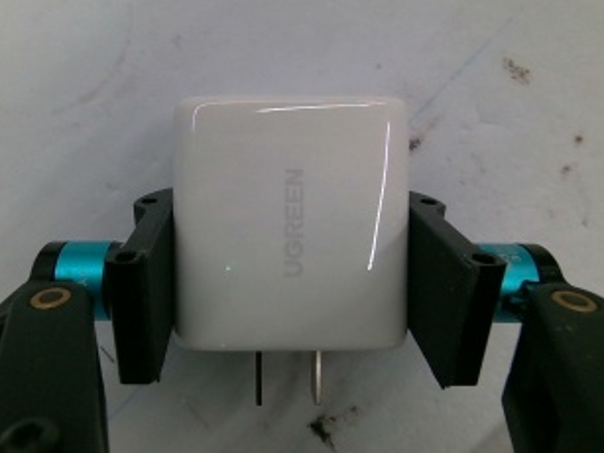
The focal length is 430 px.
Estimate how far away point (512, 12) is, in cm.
10.7
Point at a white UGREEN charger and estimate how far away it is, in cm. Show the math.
Position in the image: (290, 164)
Opposite edges: (291, 99), (291, 349)
Size in pixels = 349 - 99 = 250 px
Physical size: about 4.3 cm
Distance = focal length * physical size / size in pixels = 430 * 4.3 / 250 = 7.4 cm
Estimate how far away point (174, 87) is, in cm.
10.7
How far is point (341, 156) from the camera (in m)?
0.073
